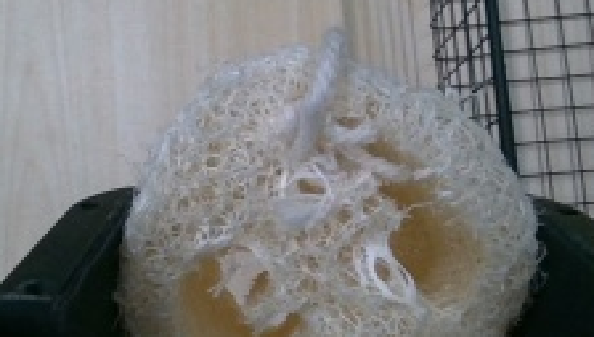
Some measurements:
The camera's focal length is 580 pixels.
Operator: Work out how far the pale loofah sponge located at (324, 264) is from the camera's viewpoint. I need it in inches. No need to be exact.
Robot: Around 3 inches.
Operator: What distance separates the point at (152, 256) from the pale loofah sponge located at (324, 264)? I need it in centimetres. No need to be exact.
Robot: Close to 2 centimetres.
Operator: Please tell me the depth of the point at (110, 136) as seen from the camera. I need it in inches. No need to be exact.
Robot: 10 inches or so.
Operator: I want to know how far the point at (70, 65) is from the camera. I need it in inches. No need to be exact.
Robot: That's 10 inches.
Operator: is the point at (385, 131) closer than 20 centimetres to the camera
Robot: Yep
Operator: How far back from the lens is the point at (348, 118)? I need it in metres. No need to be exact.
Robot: 0.07 metres.
